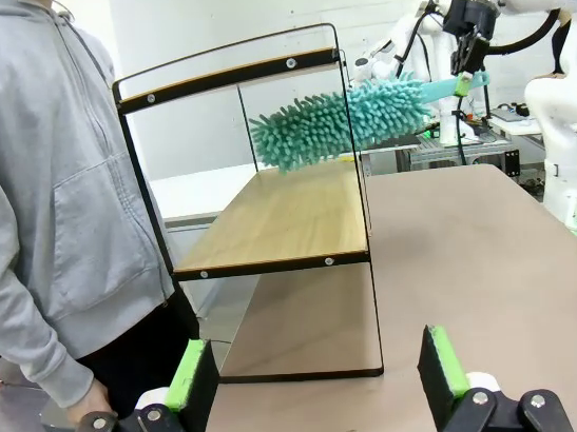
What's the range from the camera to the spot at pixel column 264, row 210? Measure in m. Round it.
0.51 m

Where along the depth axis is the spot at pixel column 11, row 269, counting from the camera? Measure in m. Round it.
0.42 m

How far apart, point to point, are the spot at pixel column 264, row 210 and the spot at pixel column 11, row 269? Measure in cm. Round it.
37 cm

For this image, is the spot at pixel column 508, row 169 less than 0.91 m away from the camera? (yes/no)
No

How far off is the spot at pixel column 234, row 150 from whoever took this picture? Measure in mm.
3140 mm

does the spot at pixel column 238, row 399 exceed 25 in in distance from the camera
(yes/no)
No

